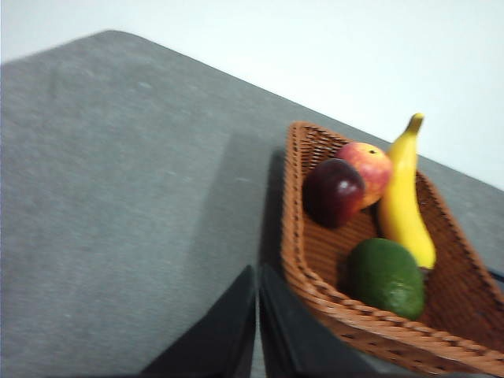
Does the yellow banana need to move down or up in the image so that it reaches the wicker basket @ (x=307, y=284)?
=> down
Which 3D move takes the red apple @ (x=368, y=168) to the yellow banana @ (x=403, y=201), stated as camera left/right, up/down and forward/back distances? Answer in centimeters.
=> 4.0 to the right / 3.5 down / 0.6 forward
Imagine someone sliding the yellow banana over to the wicker basket @ (x=307, y=284). Right or left, in the image?
=> left
Answer left or right: which side of the hand is the dark red-purple fruit @ (x=332, y=191) on in the photo?
=> right
Compared to the wicker basket @ (x=307, y=284), which way vertically is the dark red-purple fruit @ (x=332, y=191) in the image, down or up?
=> up
